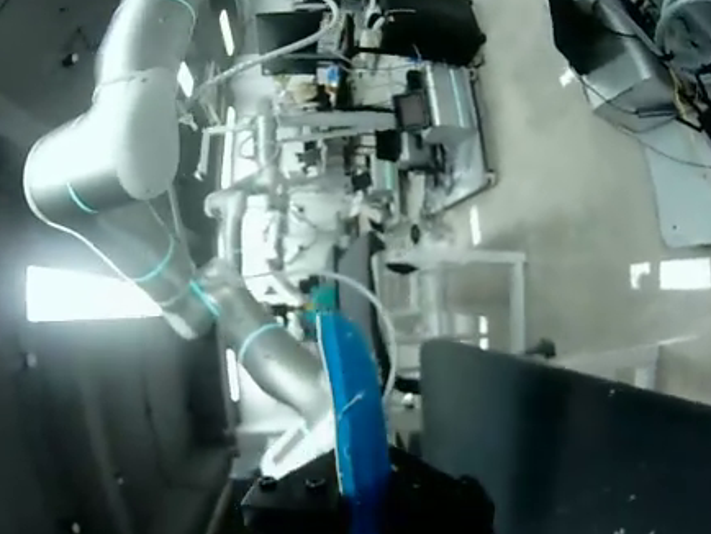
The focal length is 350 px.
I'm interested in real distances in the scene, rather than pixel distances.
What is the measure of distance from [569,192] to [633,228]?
1.133ft

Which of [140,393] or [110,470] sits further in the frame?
[140,393]

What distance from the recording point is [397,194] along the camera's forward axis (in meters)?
3.193

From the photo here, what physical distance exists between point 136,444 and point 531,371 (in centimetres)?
440.4

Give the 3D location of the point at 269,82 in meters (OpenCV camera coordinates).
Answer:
(-1.706, -3.745, 6.076)

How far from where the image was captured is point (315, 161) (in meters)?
3.724

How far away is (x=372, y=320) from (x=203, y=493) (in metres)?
4.170

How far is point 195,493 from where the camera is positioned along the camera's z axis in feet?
11.615

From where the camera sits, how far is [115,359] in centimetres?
314.9

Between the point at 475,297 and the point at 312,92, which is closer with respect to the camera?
the point at 475,297

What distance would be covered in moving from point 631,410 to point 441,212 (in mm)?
2264

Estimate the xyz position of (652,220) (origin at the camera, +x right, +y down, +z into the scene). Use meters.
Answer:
(0.856, -0.187, 0.732)

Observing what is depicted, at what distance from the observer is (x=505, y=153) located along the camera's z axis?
154.4 centimetres

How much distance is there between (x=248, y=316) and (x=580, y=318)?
113.1 centimetres

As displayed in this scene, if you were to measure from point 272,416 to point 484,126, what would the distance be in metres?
5.965

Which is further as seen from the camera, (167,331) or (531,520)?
(167,331)

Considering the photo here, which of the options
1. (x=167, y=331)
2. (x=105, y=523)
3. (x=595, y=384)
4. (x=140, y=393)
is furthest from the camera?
(x=167, y=331)

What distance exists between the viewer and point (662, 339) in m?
0.682

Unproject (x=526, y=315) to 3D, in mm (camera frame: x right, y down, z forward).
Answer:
(776, 197, 1426)

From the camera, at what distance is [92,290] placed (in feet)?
5.911

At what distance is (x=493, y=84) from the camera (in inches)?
61.31

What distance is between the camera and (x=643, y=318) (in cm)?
77.0

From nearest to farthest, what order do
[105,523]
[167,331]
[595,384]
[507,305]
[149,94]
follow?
[595,384] → [149,94] → [507,305] → [105,523] → [167,331]
